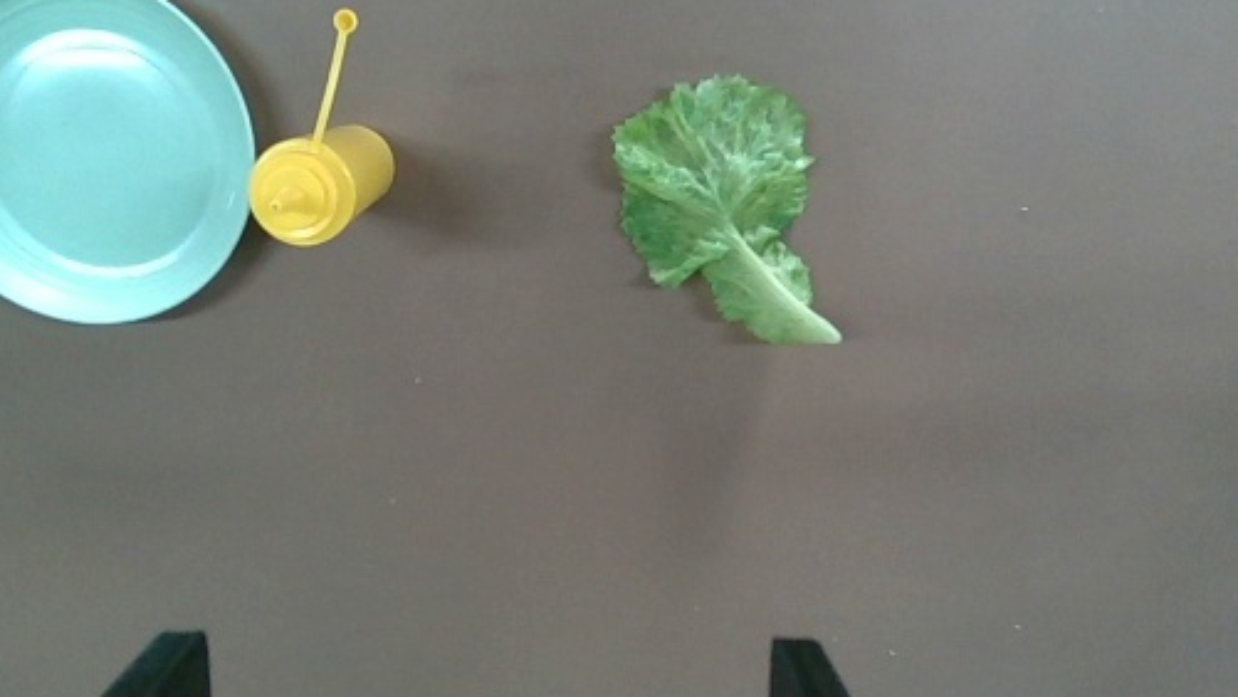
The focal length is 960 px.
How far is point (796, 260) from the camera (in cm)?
56.8
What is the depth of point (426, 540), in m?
0.620
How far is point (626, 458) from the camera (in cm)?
60.7
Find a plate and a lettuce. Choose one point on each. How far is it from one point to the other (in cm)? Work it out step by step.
Plate: pixel (75, 117), depth ≈ 55.0 cm
Lettuce: pixel (712, 161), depth ≈ 54.6 cm
Difference in the image plane ≈ 36.8 cm
Depth difference = 55.0 - 54.6 = 0.4 cm
Straight-line distance = √(difference in the image plane² + depth difference²) = √(36.8² + 0.4²) = 36.8 cm
